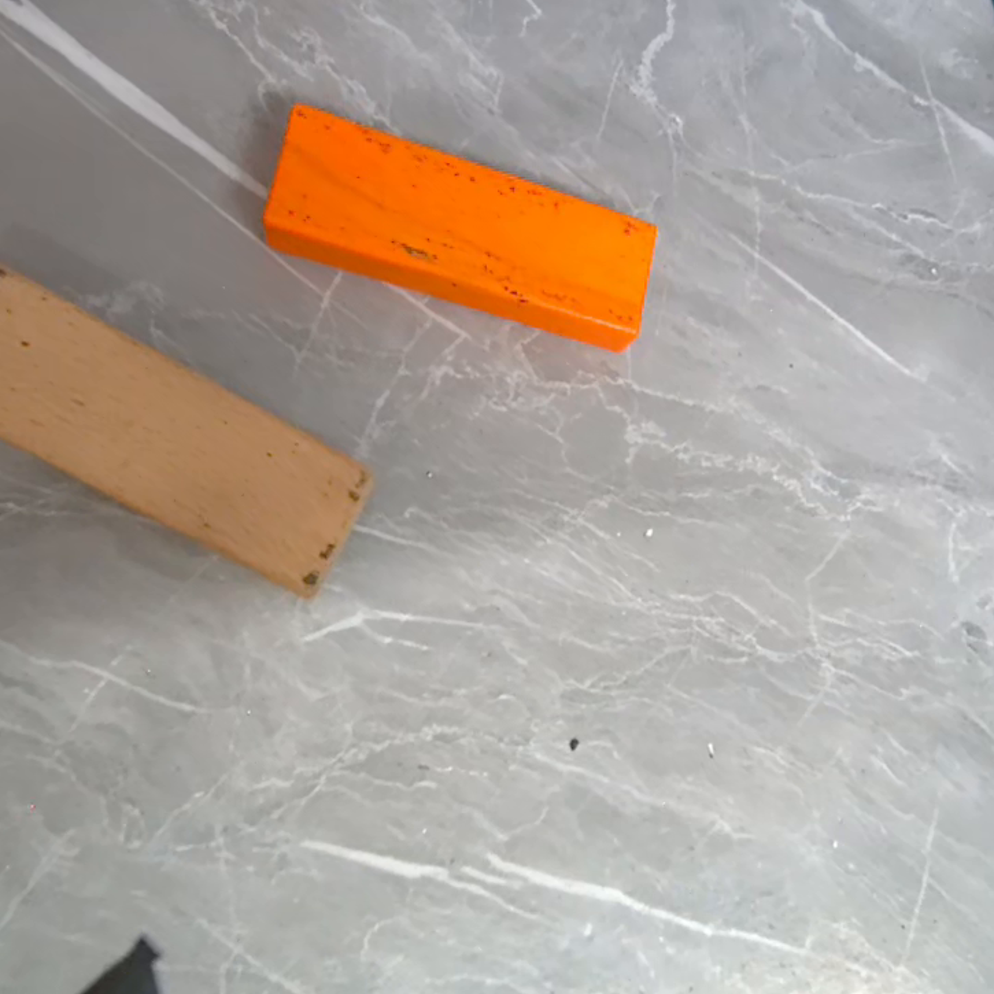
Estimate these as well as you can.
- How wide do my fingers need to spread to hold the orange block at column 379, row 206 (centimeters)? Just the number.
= 3.1
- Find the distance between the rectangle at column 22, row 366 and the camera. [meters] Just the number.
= 0.185
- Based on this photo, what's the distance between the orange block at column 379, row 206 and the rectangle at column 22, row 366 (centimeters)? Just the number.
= 7.9
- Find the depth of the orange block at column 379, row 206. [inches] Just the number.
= 8.2
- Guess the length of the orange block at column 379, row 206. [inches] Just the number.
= 3.4
